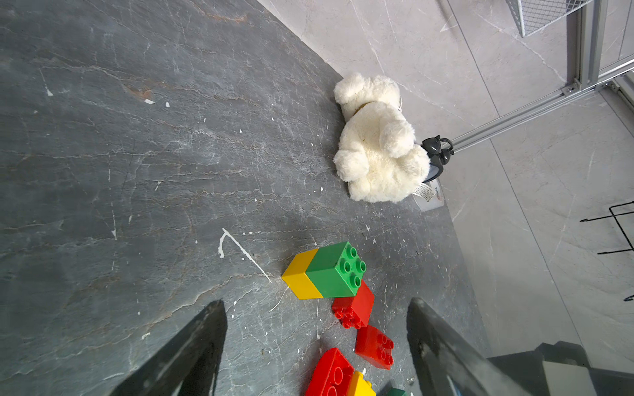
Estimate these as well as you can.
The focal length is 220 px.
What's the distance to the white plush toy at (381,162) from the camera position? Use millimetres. 350 millimetres
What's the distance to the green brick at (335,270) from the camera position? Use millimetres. 187 millimetres
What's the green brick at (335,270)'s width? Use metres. 0.048 metres
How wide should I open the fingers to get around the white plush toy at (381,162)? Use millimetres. 105 millimetres
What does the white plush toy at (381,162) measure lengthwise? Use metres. 0.226 metres
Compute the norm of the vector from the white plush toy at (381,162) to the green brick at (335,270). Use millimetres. 212 millimetres
